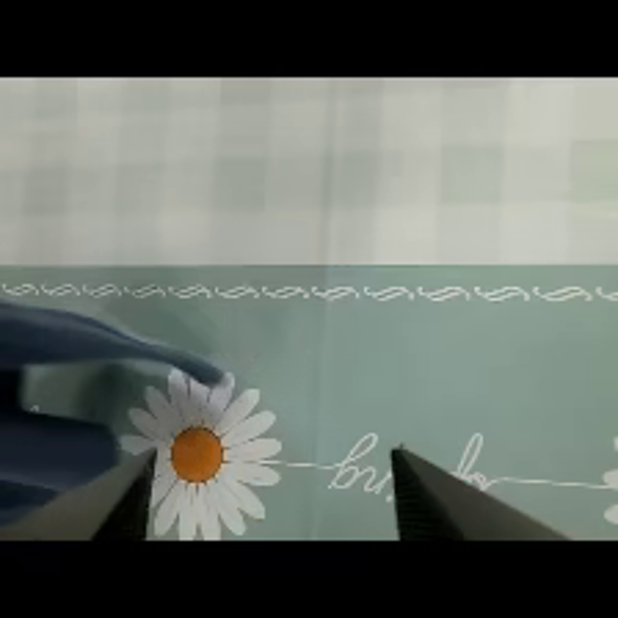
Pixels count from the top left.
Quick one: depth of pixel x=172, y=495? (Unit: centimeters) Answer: 43.9cm.
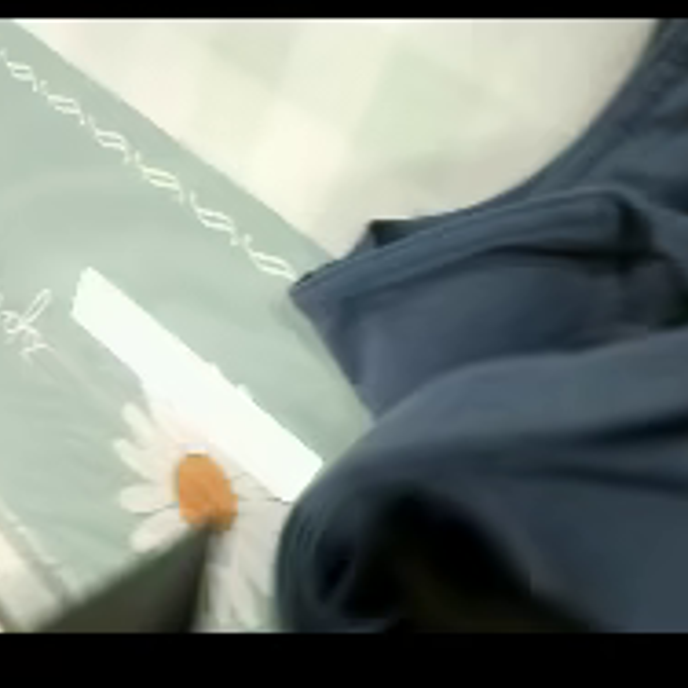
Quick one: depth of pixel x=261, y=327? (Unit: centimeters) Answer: 34.9cm.
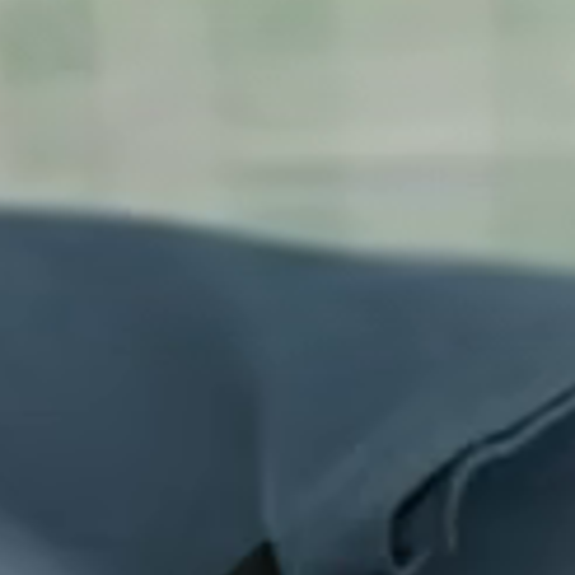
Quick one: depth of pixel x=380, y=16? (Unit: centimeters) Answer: 25.5cm.
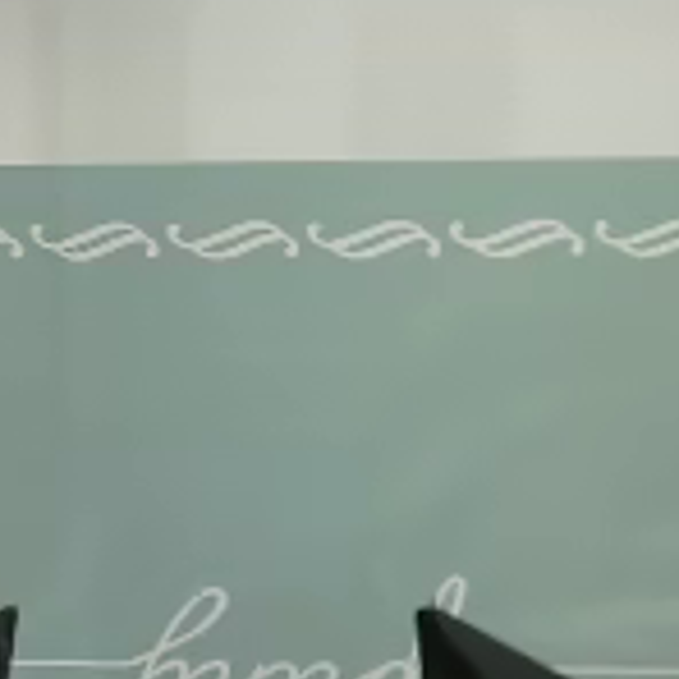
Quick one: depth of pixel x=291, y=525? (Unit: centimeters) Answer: 29.0cm.
